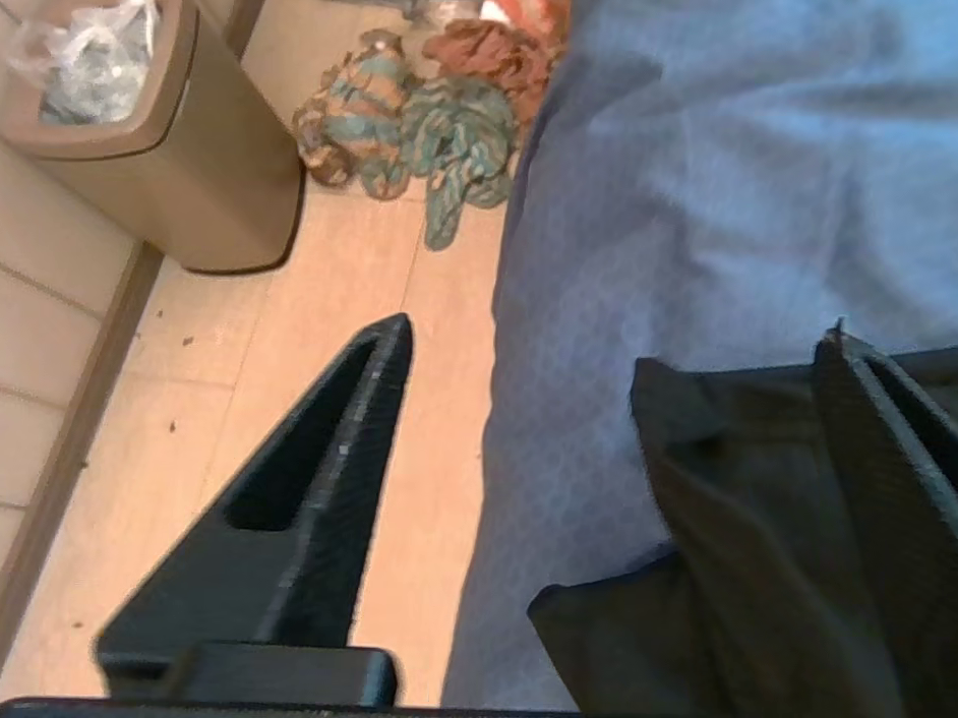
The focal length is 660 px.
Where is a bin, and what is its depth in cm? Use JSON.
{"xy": [164, 159], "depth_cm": 72.9}
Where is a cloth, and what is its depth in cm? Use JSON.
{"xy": [741, 515], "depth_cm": 18.5}
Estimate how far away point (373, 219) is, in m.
0.949
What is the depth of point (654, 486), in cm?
20.1
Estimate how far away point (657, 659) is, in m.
0.185
